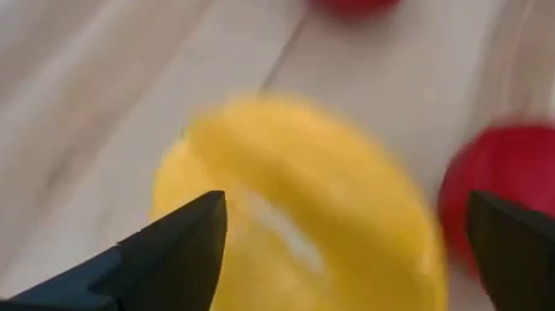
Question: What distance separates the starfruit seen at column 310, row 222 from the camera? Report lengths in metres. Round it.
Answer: Somewhere near 0.12 m.

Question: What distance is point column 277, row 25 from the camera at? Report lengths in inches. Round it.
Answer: Estimated at 8 in.

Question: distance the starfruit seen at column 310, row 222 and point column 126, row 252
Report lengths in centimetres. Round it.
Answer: I get 6 cm.

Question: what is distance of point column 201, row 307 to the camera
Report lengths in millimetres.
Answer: 91 mm or so.

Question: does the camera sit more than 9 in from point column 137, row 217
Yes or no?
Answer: No.

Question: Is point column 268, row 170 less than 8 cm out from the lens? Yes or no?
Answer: No.

